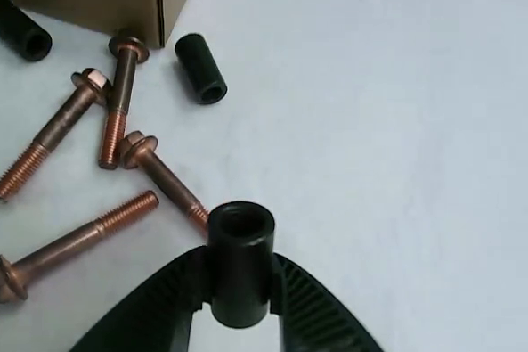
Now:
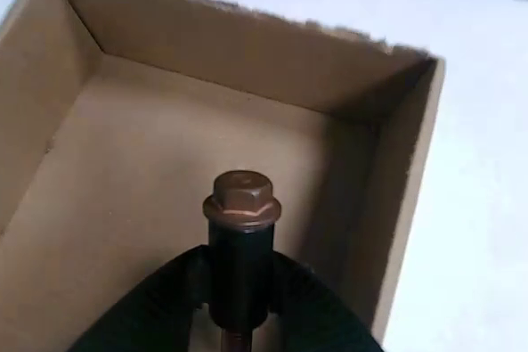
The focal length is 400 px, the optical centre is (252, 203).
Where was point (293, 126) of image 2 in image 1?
out of view
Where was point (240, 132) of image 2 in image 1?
out of view
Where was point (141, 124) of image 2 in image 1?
out of view
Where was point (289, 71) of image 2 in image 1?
out of view
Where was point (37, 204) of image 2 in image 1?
out of view
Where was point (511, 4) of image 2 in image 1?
out of view
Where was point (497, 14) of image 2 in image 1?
out of view
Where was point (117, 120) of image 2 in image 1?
out of view
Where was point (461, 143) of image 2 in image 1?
out of view
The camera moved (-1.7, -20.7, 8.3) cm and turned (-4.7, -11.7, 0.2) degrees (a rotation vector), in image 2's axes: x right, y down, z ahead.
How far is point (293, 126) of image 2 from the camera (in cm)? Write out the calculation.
Same point in image 1: out of view, so can't triangulate
Estimated depth ≈ 18.4 cm
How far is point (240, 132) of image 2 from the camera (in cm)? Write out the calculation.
Same point in image 1: out of view, so can't triangulate
Estimated depth ≈ 18.5 cm
